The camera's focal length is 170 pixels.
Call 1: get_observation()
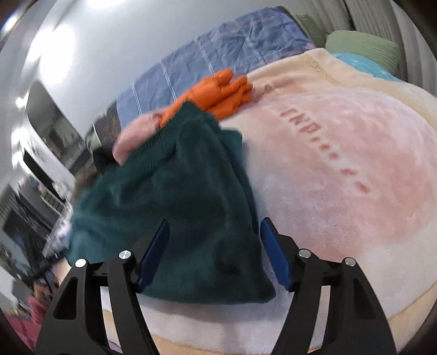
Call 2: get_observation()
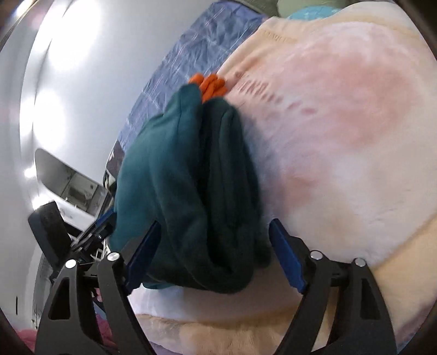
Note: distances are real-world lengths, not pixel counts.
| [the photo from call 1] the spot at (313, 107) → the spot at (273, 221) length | 7.5 in |
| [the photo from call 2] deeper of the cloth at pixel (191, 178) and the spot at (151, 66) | the spot at (151, 66) |
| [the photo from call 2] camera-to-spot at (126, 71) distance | 42.1 in |
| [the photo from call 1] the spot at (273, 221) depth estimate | 6.0 in |
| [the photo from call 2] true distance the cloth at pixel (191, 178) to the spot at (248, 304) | 4.5 in |
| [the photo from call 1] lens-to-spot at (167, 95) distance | 41.1 in |
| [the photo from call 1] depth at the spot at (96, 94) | 48.1 in |
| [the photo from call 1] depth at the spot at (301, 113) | 8.8 in |
